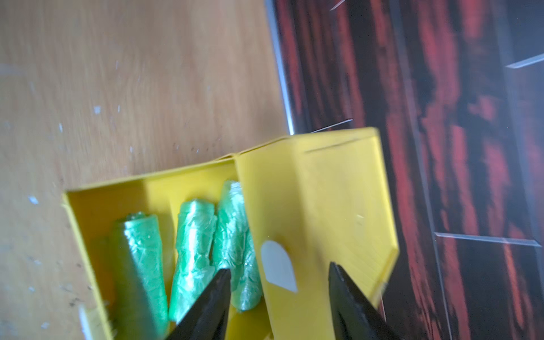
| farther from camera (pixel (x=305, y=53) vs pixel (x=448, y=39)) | Pixel (x=305, y=53). |
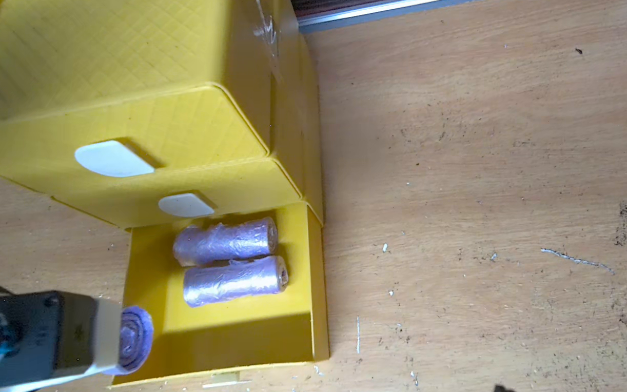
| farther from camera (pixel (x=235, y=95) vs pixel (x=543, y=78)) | Pixel (x=543, y=78). |
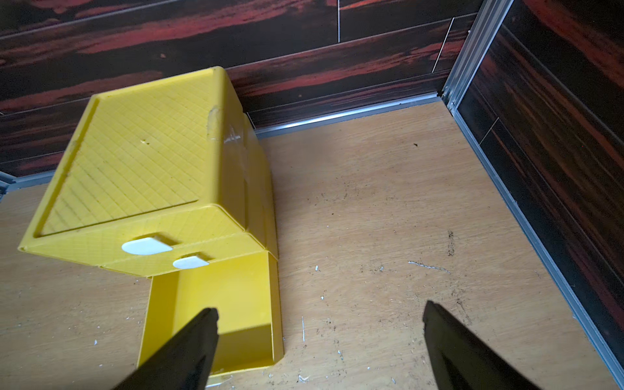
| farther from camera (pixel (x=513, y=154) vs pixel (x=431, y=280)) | Pixel (x=513, y=154). |
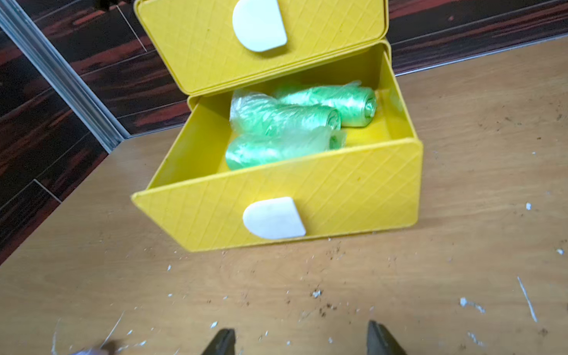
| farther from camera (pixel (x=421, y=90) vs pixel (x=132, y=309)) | Pixel (x=421, y=90). |
